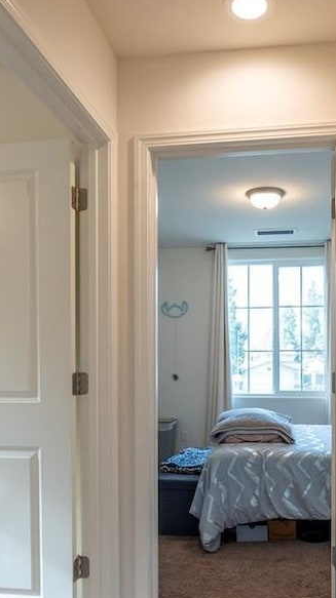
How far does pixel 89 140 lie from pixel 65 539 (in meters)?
1.57

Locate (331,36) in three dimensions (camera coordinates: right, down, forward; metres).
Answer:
(0.65, -1.01, 2.01)

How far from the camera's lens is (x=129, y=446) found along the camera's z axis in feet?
6.52

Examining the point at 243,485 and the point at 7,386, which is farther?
the point at 243,485

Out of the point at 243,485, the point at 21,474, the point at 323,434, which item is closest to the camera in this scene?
the point at 21,474

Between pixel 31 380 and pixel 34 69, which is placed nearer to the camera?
pixel 34 69

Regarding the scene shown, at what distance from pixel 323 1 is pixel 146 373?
151cm

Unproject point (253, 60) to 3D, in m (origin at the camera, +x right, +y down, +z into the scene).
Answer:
(0.36, -0.95, 2.11)

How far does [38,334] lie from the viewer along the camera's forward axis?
6.66 ft

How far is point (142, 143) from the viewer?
2.16 m

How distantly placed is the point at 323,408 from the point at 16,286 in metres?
4.24

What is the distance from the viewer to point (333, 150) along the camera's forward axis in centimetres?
206

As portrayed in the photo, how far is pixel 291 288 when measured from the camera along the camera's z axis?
5769mm

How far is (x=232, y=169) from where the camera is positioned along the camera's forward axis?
3642 mm

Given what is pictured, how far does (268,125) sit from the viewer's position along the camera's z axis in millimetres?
2026

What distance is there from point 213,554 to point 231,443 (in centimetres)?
87

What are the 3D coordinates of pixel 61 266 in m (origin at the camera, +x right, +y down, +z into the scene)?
(-0.41, -0.11, 2.04)

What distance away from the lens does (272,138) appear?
2.02 meters

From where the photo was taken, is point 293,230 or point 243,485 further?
point 293,230

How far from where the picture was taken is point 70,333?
199 cm

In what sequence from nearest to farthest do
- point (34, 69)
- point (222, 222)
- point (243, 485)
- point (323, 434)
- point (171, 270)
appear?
point (34, 69) → point (243, 485) → point (323, 434) → point (222, 222) → point (171, 270)

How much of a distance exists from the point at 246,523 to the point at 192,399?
8.83 ft

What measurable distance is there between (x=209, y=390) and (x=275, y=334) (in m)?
1.04
